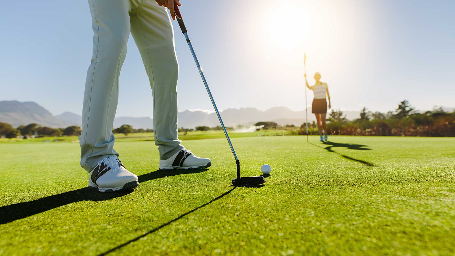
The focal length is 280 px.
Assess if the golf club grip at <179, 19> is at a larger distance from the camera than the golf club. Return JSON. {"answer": true}
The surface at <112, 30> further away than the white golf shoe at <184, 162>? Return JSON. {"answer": false}
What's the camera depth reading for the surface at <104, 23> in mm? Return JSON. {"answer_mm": 1074}
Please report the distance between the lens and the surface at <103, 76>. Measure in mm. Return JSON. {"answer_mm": 1058}
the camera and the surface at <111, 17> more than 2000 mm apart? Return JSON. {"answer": false}
